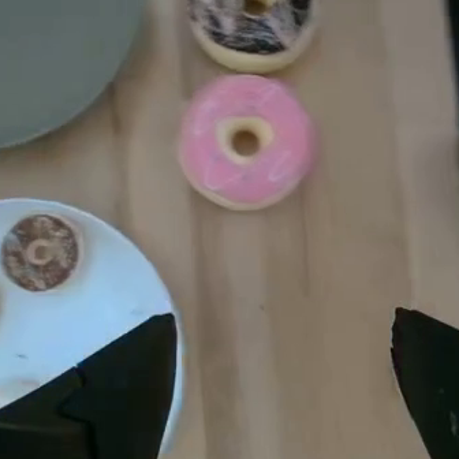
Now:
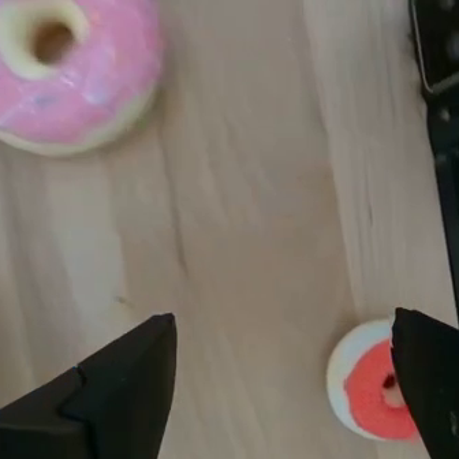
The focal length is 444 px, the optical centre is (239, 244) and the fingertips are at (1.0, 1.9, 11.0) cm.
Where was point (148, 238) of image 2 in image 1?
[286, 269]
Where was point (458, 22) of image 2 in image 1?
out of view
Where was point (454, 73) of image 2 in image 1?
out of view
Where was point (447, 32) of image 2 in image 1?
out of view
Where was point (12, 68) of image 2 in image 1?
[228, 157]
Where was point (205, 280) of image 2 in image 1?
[319, 300]
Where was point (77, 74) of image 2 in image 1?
[267, 164]
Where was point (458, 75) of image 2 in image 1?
out of view
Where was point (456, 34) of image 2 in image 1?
out of view
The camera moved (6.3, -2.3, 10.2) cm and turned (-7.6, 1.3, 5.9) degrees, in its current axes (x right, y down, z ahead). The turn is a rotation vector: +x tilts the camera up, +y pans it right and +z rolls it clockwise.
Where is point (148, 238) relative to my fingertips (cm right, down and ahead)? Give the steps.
In image 1: (286, 269)
Lens distortion: small
Corrected for the turn = (286, 269) rotated by (7.6, -1.3, -5.9) degrees = (275, 206)
Disparity in x = 275 - 148 = 127 px
Pixels from centre = 275 - 239 = 36 px
Depth = (focal length * move right - pixels from centre * move ahead) / disparity = (444 * 6.3 - 36 * 10.2) / 127 = (2797.2 - 367.2) / 127 = 2430 / 127 = 19.1 cm
Right of the camera = (x - centre x) * depth / focal length = (148 - 239) * 19.1 / 444 = -3.9 cm
Down from the camera = (y - centre y) * depth / focal length = (238 - 244) * 19.1 / 444 = -0.3 cm
From the fingertips = (right, down, depth) - fingertips = (-3.9, -0.3, 19.1) - (1.0, 1.9, 11.0) = (-4.9, -2.2, 8.1) cm
Between the fingers? no
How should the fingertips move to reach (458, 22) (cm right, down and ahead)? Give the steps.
In image 1: out of view, so can't triangulate
Depth by eye ≈ 16.0 cm
Right of the camera = (x - centre x) * depth / focal length = (458 - 239) * 16.0 / 444 = 7.9 cm
Down from the camera = (y - centre y) * depth / focal length = (22 - 244) * 16.0 / 444 = -8.0 cm
From the fingertips = (right, down, depth) - fingertips = (7.9, -8.0, 16.0) - (1.0, 1.9, 11.0) = (6.9, -9.9, 5.0) cm
Between the fingers? no
